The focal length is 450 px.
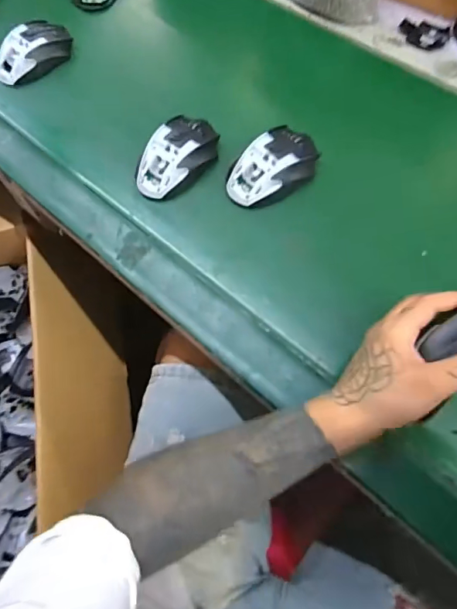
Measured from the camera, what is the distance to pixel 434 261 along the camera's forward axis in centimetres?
70.8

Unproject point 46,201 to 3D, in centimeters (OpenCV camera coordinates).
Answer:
(-21.1, -12.1, 49.5)

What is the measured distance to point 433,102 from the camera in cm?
63.2

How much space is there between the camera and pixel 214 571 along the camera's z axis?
1.588 feet

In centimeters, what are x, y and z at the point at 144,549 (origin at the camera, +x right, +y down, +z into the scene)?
(-6.5, 17.9, 36.5)

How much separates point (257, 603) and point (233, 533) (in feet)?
0.230

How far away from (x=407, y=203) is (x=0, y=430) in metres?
0.721

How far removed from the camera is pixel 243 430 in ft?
1.266

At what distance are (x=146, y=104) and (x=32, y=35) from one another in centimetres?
18.3

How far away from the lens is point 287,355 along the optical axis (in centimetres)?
45.0

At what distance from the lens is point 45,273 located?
0.626 meters

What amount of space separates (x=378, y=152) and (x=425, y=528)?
533 millimetres

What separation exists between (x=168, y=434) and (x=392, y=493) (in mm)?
217

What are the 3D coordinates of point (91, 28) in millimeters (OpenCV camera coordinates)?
(-203, -411, 603)

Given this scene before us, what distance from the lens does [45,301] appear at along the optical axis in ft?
2.013

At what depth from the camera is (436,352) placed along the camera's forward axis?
374 millimetres

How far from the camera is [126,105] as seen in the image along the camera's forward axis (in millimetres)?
585

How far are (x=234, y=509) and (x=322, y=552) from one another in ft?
0.992
